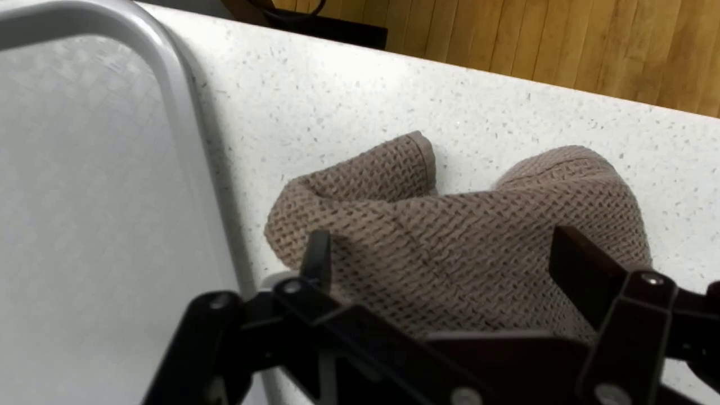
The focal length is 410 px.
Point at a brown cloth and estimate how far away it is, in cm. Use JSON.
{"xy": [441, 256], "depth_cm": 16.9}
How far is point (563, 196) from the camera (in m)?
0.177
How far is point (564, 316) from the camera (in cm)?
18.8
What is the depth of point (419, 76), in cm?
23.0
